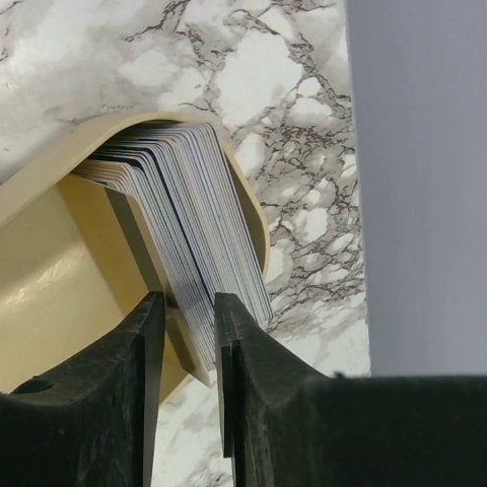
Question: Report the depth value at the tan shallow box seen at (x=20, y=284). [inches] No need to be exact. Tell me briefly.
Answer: 7 in or so.

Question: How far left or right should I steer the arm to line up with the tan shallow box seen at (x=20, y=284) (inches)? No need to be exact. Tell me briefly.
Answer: Probably 3 in to the left.

